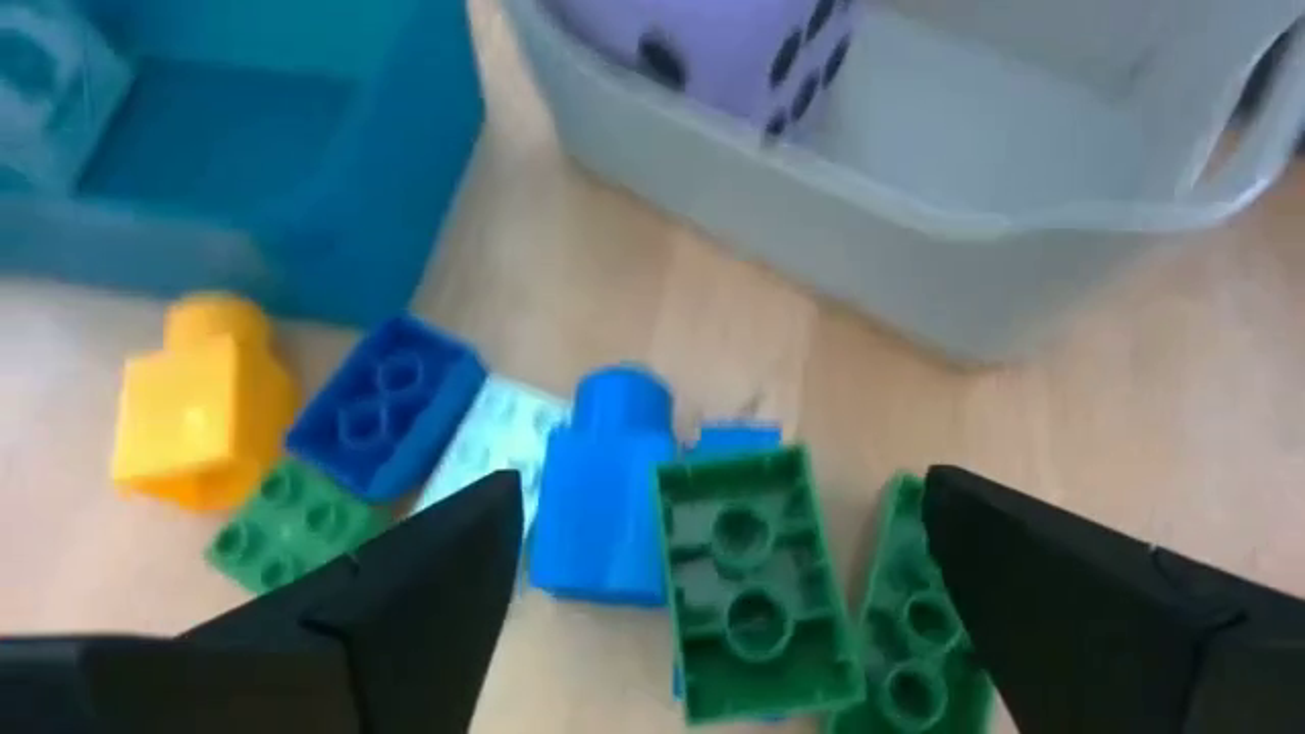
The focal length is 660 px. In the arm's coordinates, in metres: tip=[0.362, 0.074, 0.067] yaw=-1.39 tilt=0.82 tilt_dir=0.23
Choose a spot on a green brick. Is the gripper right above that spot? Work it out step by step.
Green brick: pixel (739, 582)
Where the gripper would land: (715, 523)
Error right in the image: about 0.004 m
Error up in the image: about -0.011 m
Image right, in the arm's axes = (cos(yaw), sin(yaw)) = (cos(-1.39), sin(-1.39)) = (0.180, -0.984)
Image up, in the arm's axes = (-sin(yaw), cos(yaw)) = (0.984, 0.180)
Move = error right * image right + error up * image up = 0.004 * (0.180, -0.984) + (-0.011) * (0.984, 0.180) = (-0.010, -0.006) m
Target = tip + move = (0.362, 0.074) + (-0.010, -0.006) = (0.352, 0.068) m
Distance to move = sqrt((-0.010)^2 + (-0.006)^2) = 0.012 m
Lined up (within 0.02 m)? 0.012 < 0.02, so yes
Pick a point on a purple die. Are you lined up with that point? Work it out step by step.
Purple die: pixel (745, 49)
Where the gripper would land: (715, 523)
Error right in the image: about 0.012 m
Error up in the image: about 0.115 m
Image right, in the arm's axes = (cos(yaw), sin(yaw)) = (cos(-1.39), sin(-1.39)) = (0.180, -0.984)
Image up, in the arm's axes = (-sin(yaw), cos(yaw)) = (0.984, 0.180)
Move = error right * image right + error up * image up = 0.012 * (0.180, -0.984) + 0.115 * (0.984, 0.180) = (0.115, 0.009) m
Target = tip + move = (0.362, 0.074) + (0.115, 0.009) = (0.477, 0.083) m
Distance to move = sqrt(0.115^2 + 0.009^2) = 0.115 m
Lined up (within 0.02 m)? 0.115 >= 0.02, so no
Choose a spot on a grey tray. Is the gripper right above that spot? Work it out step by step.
Grey tray: pixel (959, 225)
Where the gripper would land: (715, 523)
Error right in the image: about 0.056 m
Error up in the image: about 0.062 m
Image right, in the arm's axes = (cos(yaw), sin(yaw)) = (cos(-1.39), sin(-1.39)) = (0.180, -0.984)
Image up, in the arm's axes = (-sin(yaw), cos(yaw)) = (0.984, 0.180)
Move = error right * image right + error up * image up = 0.056 * (0.180, -0.984) + 0.062 * (0.984, 0.180) = (0.071, -0.044) m
Target = tip + move = (0.362, 0.074) + (0.071, -0.044) = (0.433, 0.030) m
Distance to move = sqrt(0.071^2 + (-0.044)^2) = 0.084 m
Lined up (within 0.02 m)? 0.084 >= 0.02, so no
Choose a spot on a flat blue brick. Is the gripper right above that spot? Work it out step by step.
Flat blue brick: pixel (378, 408)
Where the gripper would land: (715, 523)
Error right in the image: about -0.089 m
Error up in the image: about 0.040 m
Image right, in the arm's axes = (cos(yaw), sin(yaw)) = (cos(-1.39), sin(-1.39)) = (0.180, -0.984)
Image up, in the arm's axes = (-sin(yaw), cos(yaw)) = (0.984, 0.180)
Move = error right * image right + error up * image up = -0.089 * (0.180, -0.984) + 0.040 * (0.984, 0.180) = (0.023, 0.095) m
Target = tip + move = (0.362, 0.074) + (0.023, 0.095) = (0.385, 0.169) m
Distance to move = sqrt(0.023^2 + 0.095^2) = 0.098 m
Lined up (within 0.02 m)? 0.098 >= 0.02, so no
